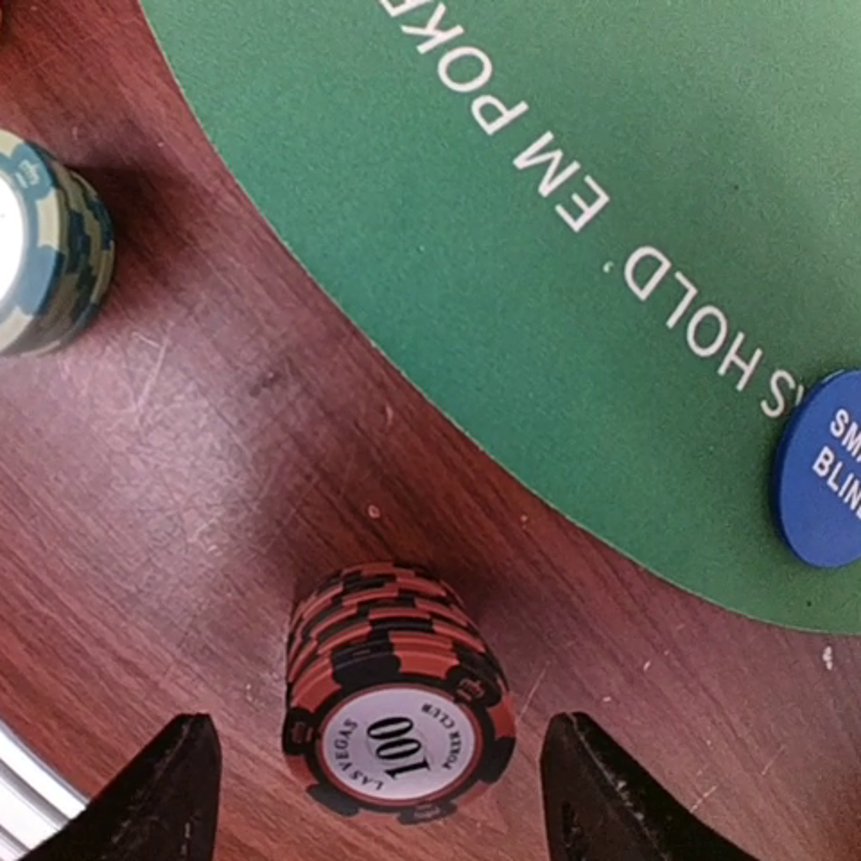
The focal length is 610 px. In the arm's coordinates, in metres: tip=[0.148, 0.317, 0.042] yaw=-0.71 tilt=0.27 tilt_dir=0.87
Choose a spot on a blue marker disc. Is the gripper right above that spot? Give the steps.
Blue marker disc: at (842, 476)
Spot straight below the gripper: (381, 752)
Gap right in the image: about 0.109 m
Gap up in the image: about 0.037 m
Image right, in the arm's axes = (cos(yaw), sin(yaw)) = (cos(-0.71), sin(-0.71)) = (0.758, -0.652)
Image up, in the arm's axes = (-sin(yaw), cos(yaw)) = (0.652, 0.758)
Move = gap right * image right + gap up * image up = 0.109 * (0.758, -0.652) + 0.037 * (0.652, 0.758) = (0.107, -0.043) m
New position = tip + move = (0.148, 0.317) + (0.107, -0.043) = (0.255, 0.274) m
Distance to move = sqrt(0.107^2 + (-0.043)^2) = 0.115 m
Lined up (within 0.02 m)? 0.115 >= 0.02, so no
